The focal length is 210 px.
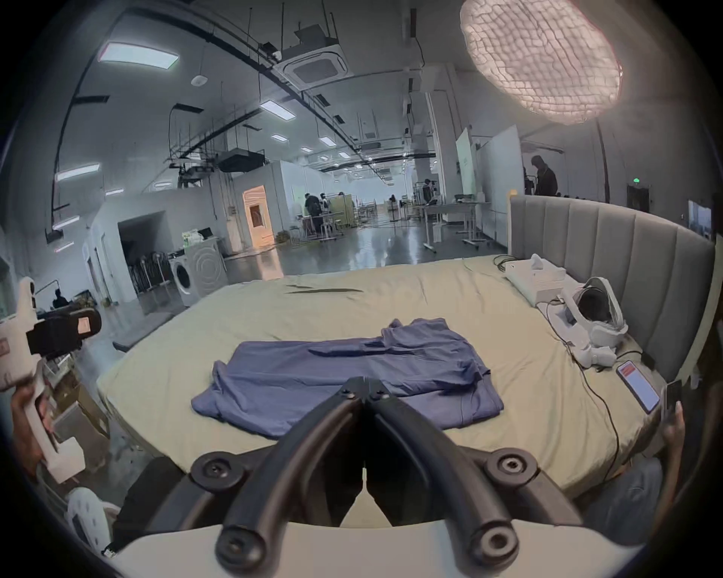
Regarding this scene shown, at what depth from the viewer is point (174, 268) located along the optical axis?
2193 millimetres

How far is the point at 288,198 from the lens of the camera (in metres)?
6.493

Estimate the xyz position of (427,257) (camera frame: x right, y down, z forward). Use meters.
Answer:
(0.964, -0.466, 3.026)

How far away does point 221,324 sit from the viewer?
0.784 metres

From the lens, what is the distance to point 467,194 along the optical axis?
11.738 ft

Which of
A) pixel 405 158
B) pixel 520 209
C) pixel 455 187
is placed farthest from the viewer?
pixel 405 158

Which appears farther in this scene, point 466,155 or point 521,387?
point 466,155

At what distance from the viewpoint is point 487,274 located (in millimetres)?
871

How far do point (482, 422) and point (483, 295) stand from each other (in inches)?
20.22

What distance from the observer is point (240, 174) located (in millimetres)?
6264

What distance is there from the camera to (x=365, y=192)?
6.823m

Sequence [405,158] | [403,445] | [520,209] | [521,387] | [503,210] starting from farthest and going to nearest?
[405,158]
[503,210]
[520,209]
[521,387]
[403,445]

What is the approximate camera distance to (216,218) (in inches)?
249.42

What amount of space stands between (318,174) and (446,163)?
14.270 ft

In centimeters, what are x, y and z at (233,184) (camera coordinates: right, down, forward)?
(-472.4, -387.8, 637.6)

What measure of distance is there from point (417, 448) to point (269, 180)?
794.6cm

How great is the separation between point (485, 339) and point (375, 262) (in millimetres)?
2817

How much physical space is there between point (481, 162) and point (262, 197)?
21.955 ft

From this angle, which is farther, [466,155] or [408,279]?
[466,155]

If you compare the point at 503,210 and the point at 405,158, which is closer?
the point at 503,210

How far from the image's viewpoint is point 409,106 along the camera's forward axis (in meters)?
5.311

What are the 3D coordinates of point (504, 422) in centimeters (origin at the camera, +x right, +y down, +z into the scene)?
(24.8, 23.0, 27.0)

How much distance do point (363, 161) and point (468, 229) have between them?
4.253 meters
